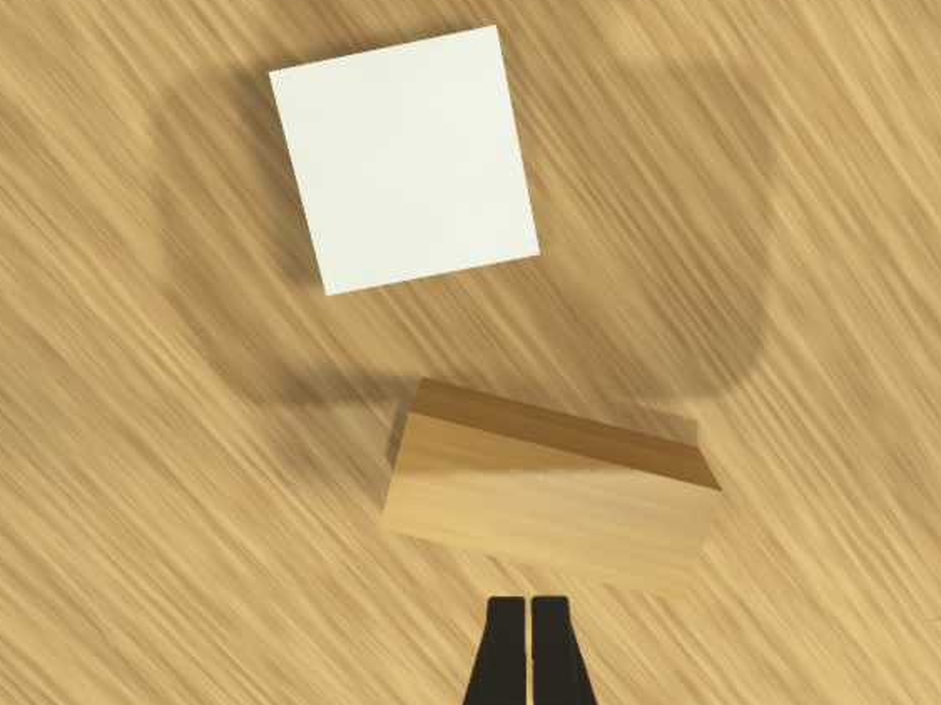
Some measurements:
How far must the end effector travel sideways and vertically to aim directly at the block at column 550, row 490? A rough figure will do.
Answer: Right by 6mm and up by 5mm
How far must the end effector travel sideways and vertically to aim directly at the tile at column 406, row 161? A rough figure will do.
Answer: Left by 29mm and up by 83mm
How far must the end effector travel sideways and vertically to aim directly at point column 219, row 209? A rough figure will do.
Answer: Left by 79mm and up by 70mm
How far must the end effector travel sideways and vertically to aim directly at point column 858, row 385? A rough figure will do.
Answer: Right by 91mm and up by 23mm
